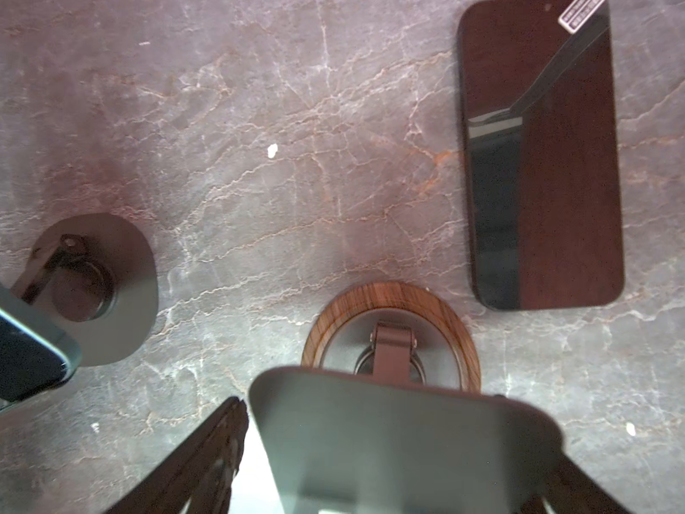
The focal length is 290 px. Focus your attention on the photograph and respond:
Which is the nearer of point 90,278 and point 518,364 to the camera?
point 518,364

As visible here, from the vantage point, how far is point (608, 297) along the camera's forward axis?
134 mm

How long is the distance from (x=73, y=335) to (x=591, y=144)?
0.30 m

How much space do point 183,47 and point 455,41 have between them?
6.06 inches

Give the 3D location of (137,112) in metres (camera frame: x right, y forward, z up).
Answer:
(-0.119, 0.175, 0.079)

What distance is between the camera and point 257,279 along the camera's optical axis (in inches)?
6.55

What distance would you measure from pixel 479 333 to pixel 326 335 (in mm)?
81

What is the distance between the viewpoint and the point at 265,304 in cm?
16.6

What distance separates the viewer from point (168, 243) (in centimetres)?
17.3

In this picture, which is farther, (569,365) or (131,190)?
(131,190)

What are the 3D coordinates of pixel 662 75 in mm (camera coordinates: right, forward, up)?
(164, 136, 87)

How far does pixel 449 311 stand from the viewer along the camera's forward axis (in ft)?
0.49

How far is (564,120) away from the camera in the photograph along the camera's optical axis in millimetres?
135

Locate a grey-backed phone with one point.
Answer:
(399, 436)

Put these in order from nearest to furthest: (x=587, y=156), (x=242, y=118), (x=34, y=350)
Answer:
(x=34, y=350)
(x=587, y=156)
(x=242, y=118)

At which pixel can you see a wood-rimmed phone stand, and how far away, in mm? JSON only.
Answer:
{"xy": [319, 329], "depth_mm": 159}

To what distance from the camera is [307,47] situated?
0.16 m

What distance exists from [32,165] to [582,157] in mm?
308

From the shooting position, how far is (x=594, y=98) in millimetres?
133
